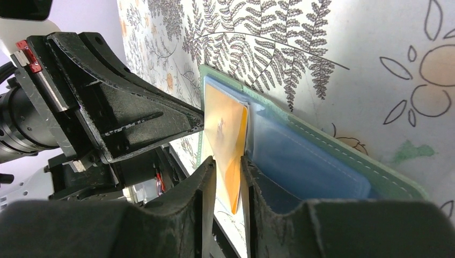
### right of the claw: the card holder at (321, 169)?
Yes.

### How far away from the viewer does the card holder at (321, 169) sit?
0.101 m.

